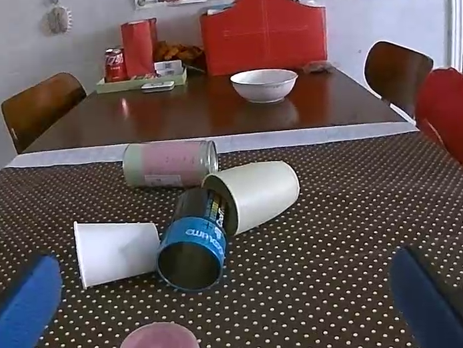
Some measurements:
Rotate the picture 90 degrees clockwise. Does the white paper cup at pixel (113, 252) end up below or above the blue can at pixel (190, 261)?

above

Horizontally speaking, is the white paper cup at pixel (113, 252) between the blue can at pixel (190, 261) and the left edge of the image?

yes

